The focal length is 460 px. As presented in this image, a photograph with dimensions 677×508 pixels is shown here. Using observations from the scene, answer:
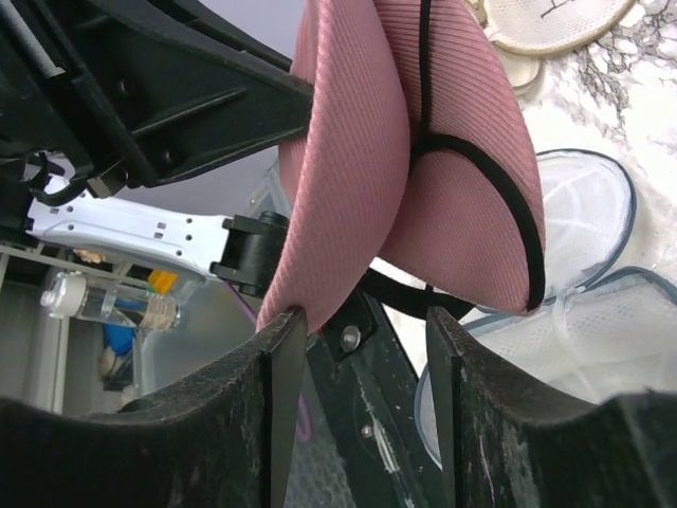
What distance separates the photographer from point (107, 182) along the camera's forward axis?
19.1 cm

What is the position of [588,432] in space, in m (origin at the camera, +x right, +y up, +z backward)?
(0.023, -0.016, -0.039)

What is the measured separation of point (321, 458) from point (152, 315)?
472mm

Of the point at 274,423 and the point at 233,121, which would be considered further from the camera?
the point at 233,121

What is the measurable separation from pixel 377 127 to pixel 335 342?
1.375 feet

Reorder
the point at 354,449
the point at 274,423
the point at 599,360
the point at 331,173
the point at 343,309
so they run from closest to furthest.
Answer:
1. the point at 274,423
2. the point at 331,173
3. the point at 599,360
4. the point at 354,449
5. the point at 343,309

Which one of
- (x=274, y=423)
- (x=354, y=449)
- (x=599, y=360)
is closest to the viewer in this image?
(x=274, y=423)

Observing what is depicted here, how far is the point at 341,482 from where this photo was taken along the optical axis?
0.468m

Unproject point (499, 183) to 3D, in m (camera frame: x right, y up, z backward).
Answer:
(0.052, 0.023, -0.142)

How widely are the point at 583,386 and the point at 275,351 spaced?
0.884 feet

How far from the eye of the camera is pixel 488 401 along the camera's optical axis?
70mm

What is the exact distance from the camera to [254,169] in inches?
30.83

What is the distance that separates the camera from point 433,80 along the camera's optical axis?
14.4 centimetres

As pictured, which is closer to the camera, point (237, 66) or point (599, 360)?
point (237, 66)

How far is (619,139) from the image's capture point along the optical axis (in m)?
0.353

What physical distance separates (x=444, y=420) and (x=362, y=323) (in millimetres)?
403

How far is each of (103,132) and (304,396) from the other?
42.1 cm

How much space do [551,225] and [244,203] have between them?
0.576 metres

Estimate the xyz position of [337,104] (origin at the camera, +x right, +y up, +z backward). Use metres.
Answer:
(0.000, 0.041, -0.126)

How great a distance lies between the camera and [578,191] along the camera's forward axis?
34.8 cm

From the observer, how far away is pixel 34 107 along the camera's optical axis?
0.602 ft

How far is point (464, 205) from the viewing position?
0.512ft

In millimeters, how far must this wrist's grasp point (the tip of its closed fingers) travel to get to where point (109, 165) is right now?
123

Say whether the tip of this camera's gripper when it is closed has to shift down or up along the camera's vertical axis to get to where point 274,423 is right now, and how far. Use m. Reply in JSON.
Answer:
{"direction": "down", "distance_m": 0.018}

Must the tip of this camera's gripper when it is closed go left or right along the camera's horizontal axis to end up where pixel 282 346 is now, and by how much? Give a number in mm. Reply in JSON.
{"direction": "left", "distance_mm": 22}

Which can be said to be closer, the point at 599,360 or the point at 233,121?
the point at 233,121

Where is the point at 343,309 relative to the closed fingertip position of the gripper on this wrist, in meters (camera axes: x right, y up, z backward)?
(-0.002, -0.045, -0.388)
